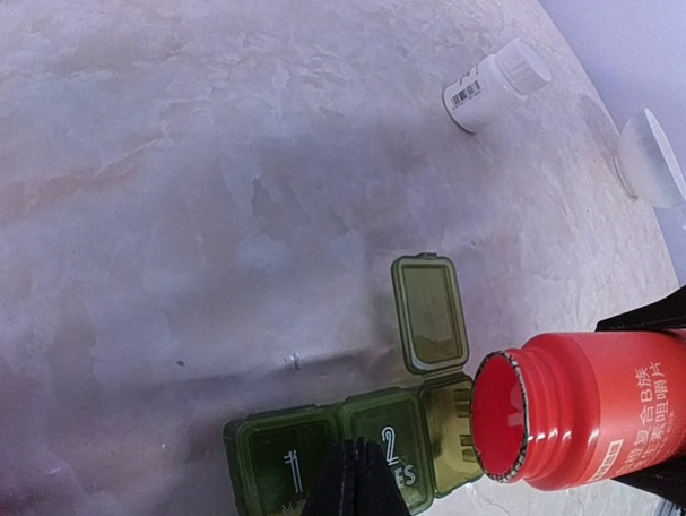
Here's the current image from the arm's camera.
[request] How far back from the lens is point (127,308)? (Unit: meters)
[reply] Close to 0.104m.
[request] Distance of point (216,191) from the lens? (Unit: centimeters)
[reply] The camera is 13.0cm from point (216,191).
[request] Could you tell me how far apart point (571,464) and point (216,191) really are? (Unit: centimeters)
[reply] Estimated: 13.9cm.
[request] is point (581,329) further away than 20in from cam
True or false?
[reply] false
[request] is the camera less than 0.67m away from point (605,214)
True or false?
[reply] true
